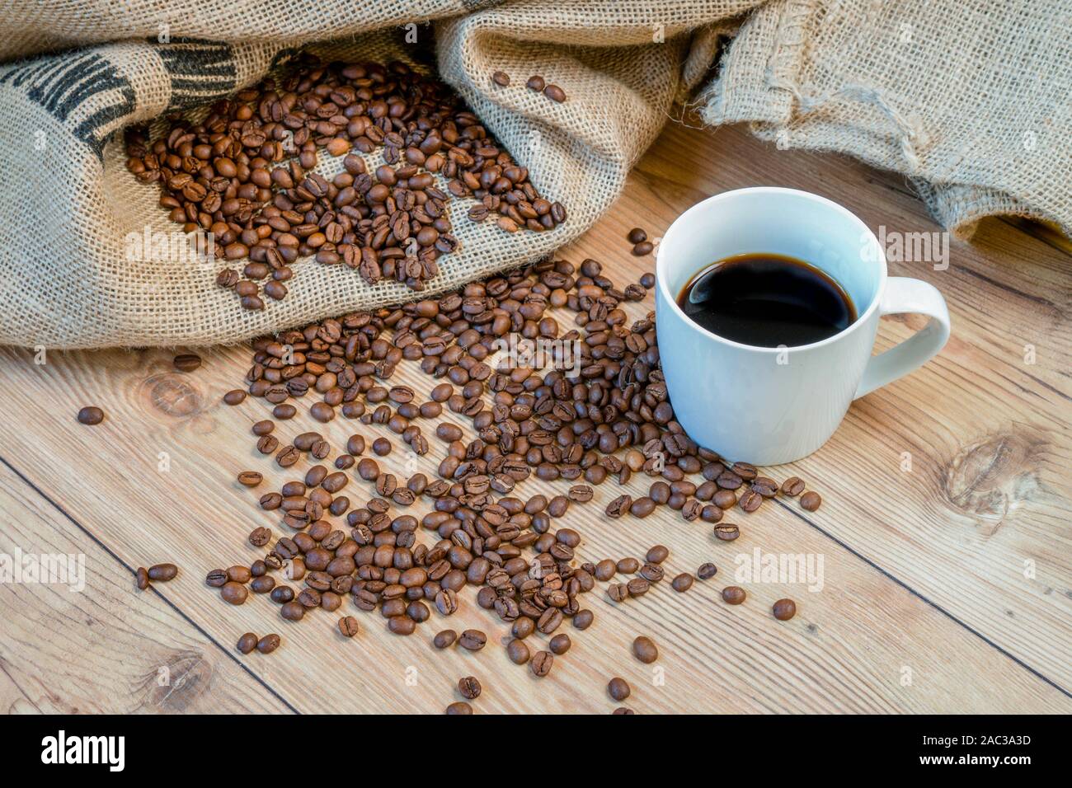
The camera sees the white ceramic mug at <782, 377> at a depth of 61.6 cm.
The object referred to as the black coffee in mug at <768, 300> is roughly 6.6 cm long.
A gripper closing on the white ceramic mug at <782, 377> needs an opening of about 9.6 cm.
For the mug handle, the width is 2.6 cm.
